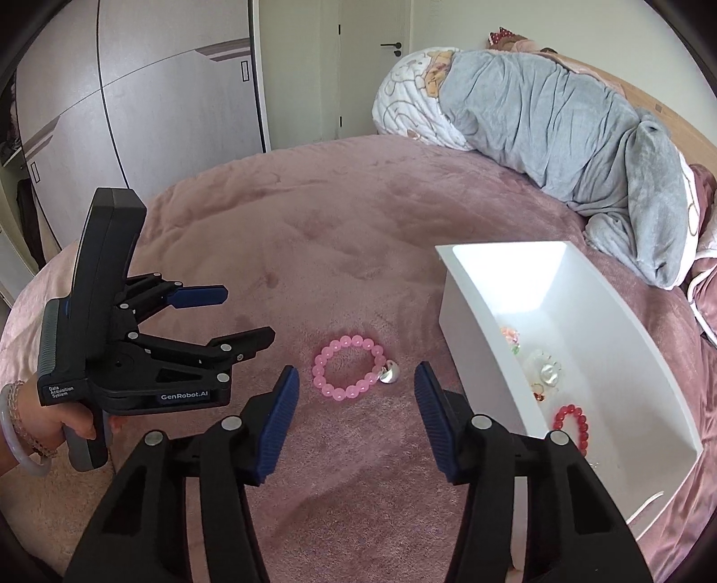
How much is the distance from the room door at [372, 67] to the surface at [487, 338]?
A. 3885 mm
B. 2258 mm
B.

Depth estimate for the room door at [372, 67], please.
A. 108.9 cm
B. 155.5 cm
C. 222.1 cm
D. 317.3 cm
B.

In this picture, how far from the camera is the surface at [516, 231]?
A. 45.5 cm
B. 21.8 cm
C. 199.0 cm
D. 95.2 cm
A.

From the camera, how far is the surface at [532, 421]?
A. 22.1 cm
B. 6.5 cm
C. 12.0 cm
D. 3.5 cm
C.

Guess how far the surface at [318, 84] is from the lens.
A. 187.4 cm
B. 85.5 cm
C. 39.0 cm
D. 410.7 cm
A.

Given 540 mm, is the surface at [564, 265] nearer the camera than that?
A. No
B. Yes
B.

